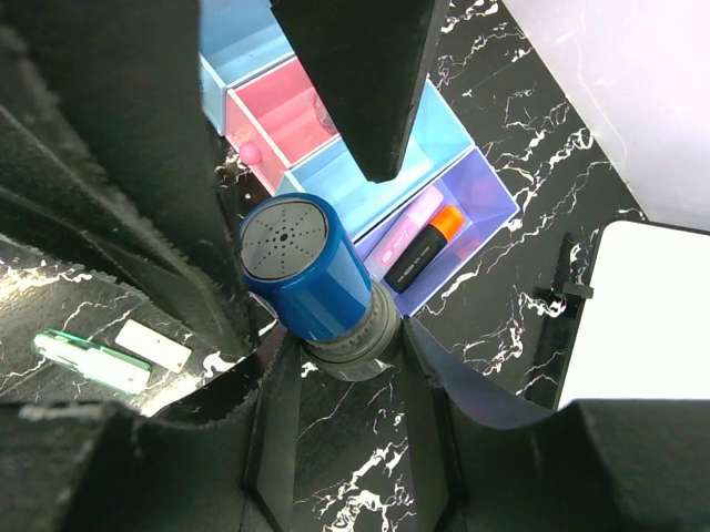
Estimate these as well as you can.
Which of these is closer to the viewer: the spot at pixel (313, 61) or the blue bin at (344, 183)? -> the spot at pixel (313, 61)
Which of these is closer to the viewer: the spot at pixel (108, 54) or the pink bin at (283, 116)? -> the spot at pixel (108, 54)
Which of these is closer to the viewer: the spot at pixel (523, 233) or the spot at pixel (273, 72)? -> the spot at pixel (273, 72)
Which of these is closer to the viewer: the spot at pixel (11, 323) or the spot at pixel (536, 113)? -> the spot at pixel (11, 323)
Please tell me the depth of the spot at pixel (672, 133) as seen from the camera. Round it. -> 48 cm
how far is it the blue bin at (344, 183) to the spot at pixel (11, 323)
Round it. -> 29 cm
